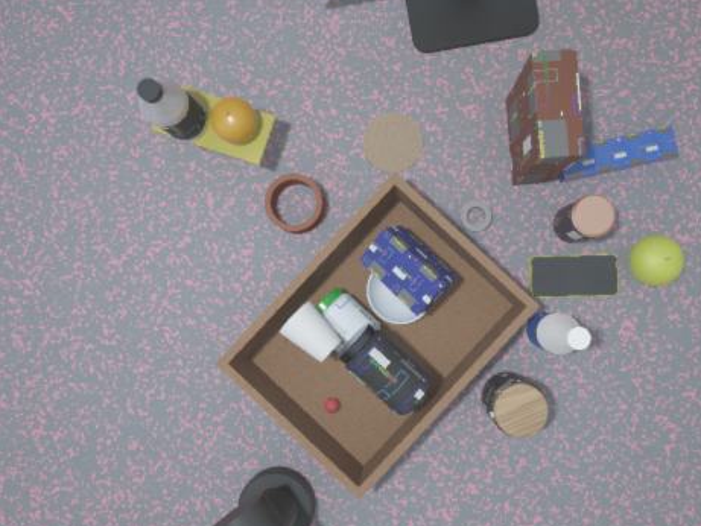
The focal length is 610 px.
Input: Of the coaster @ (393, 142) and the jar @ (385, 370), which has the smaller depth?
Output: jar
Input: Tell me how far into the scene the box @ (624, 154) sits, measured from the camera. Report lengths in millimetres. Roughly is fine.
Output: 980
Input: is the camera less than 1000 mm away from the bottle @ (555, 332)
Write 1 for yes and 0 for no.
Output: 1
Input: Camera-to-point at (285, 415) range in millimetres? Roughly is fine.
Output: 928
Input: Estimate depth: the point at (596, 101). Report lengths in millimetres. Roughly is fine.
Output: 1025
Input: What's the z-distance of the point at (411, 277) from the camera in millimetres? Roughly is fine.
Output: 913
